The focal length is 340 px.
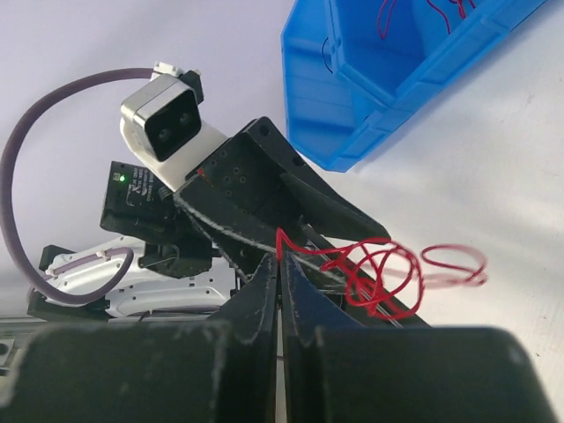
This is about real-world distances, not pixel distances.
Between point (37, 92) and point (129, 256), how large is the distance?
50.1 centimetres

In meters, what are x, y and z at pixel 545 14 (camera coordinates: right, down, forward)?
(0.206, -0.159, 0.269)

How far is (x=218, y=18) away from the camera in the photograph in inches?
28.11

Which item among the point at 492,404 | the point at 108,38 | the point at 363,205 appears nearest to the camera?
the point at 492,404

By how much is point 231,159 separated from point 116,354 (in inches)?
8.30

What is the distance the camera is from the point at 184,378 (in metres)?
0.030

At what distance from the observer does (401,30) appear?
0.386 m

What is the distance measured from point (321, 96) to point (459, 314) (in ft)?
1.155

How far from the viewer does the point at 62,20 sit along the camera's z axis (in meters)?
0.638

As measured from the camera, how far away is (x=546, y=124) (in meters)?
0.261

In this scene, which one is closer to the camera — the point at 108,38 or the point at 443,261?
the point at 443,261

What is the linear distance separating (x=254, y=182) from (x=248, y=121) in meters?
0.593

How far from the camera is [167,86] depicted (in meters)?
0.211

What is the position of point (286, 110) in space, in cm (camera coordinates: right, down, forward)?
(0.5, -15.1, 49.1)

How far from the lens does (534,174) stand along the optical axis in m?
0.267

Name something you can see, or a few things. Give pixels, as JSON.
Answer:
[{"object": "red cable", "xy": [374, 280]}]

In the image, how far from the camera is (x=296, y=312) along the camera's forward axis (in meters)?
0.081

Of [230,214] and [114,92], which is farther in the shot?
[114,92]
